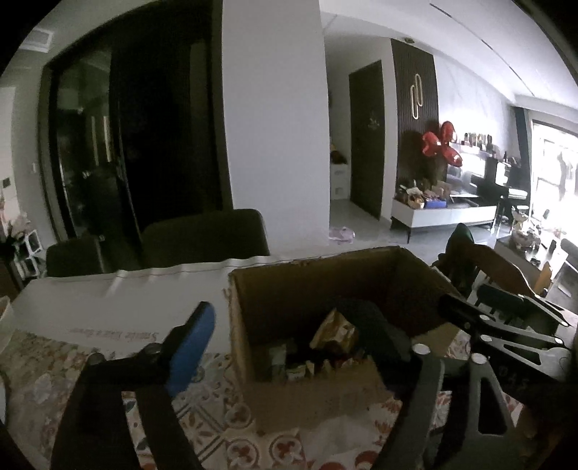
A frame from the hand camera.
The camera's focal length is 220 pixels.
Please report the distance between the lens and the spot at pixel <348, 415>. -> 8.3 inches.
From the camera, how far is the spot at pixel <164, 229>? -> 22.2 inches.
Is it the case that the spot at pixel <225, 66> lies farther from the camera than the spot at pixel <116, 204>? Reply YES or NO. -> NO.
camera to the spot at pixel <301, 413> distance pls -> 6.7 inches.
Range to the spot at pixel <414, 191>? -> 77.9 inches.
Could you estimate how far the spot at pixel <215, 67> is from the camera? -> 34.7 inches.
